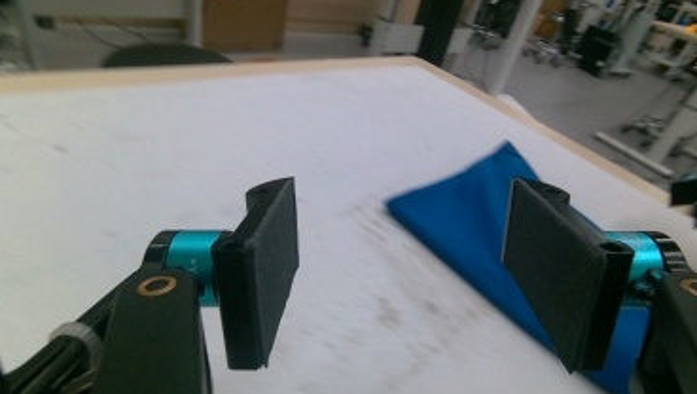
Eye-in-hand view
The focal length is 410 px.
The distance of point <328, 12> from the cloth located at <466, 224> is about 2860 mm.
Seen from the camera, of point <209, 57> and the cloth located at <466, 224> the further one is point <209, 57>.
Out of point <167, 285> and point <328, 12>, the one further from the camera is point <328, 12>.
Going straight from point <394, 125> to point <167, 285> covers 414 mm.
From where the picture was taken, point <629, 4> is about 3780 mm away.
Measured from the camera, point <152, 317> is 62 mm away.
The range from the camera to point <421, 271> is 283 mm.
